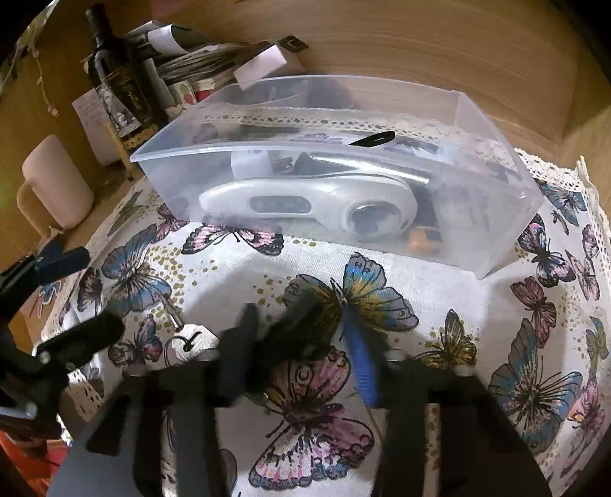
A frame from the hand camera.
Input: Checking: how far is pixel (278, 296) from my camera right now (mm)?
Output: It's 138 mm away.
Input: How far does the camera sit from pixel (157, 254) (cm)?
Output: It's roughly 16.8 cm from the lens.
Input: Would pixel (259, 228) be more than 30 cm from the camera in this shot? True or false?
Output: false
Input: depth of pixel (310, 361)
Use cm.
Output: Close to 11.4 cm.
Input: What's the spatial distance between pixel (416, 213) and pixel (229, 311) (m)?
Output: Approximately 0.120 m.
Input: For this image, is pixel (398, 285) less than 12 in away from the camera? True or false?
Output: true
